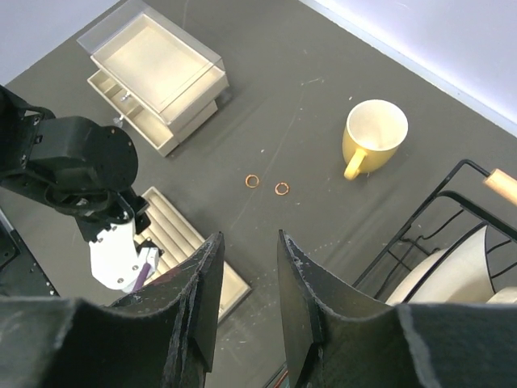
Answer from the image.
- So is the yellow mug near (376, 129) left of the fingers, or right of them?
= right
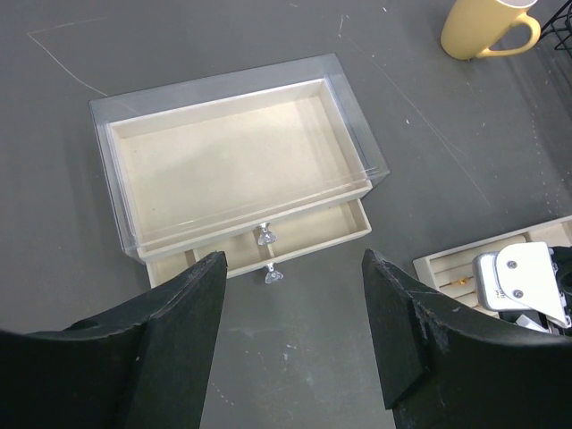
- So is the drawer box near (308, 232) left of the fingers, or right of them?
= right
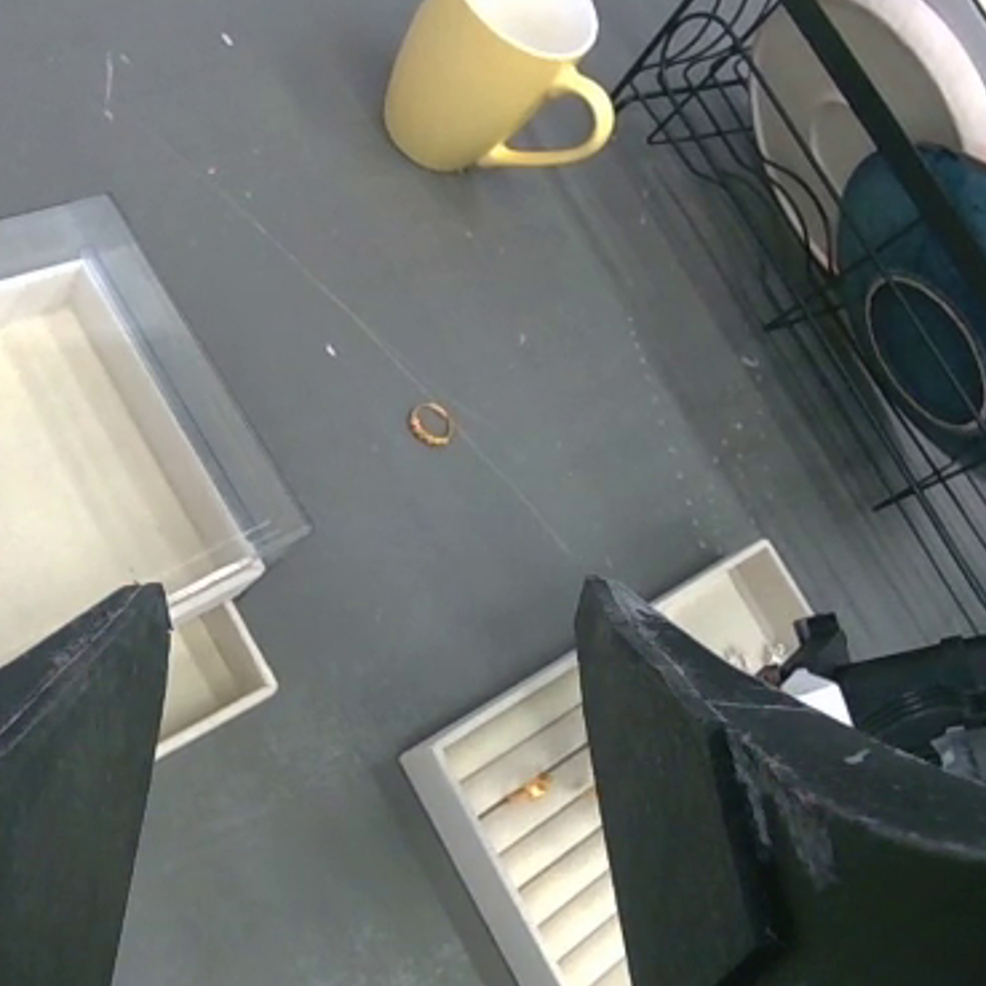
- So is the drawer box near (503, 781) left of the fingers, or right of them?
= right
